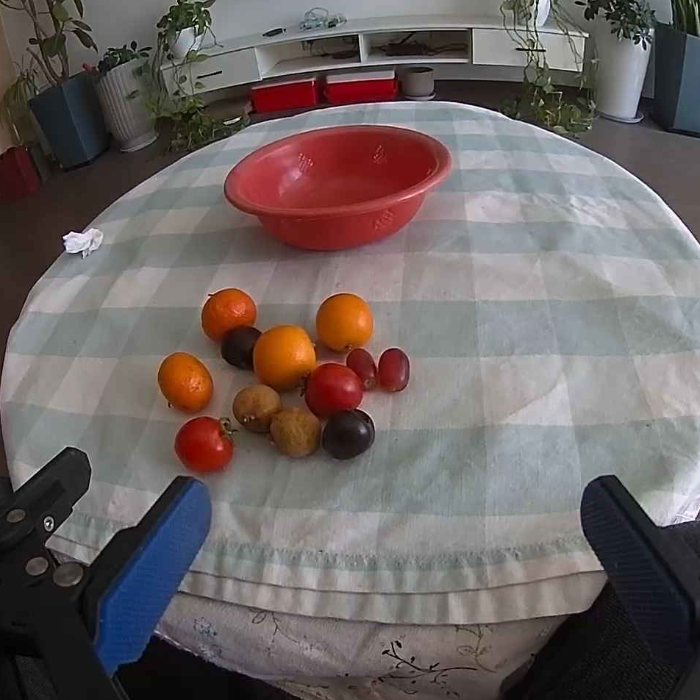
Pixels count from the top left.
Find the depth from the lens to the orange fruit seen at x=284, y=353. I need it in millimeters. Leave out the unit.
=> 258
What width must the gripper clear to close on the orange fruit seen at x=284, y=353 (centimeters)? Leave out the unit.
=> 4
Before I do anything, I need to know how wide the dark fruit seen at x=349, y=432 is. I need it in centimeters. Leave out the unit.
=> 3
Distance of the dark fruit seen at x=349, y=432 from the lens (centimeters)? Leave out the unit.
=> 23
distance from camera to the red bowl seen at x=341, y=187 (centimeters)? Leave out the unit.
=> 44
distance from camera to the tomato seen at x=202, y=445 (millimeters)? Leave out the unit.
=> 225
